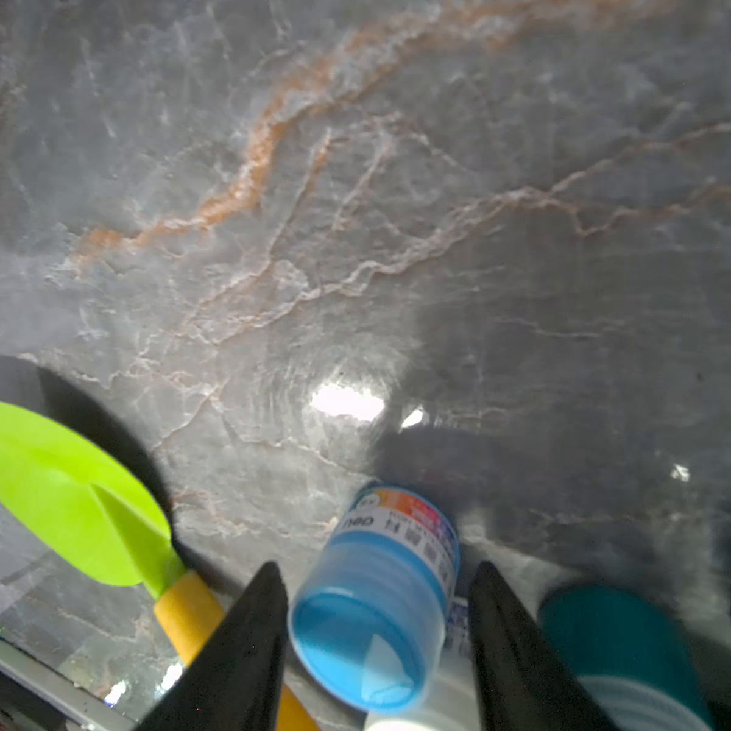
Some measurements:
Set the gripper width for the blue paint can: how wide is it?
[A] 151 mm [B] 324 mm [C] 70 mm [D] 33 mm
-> [D] 33 mm
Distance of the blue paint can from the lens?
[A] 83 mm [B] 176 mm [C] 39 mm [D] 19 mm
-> [A] 83 mm
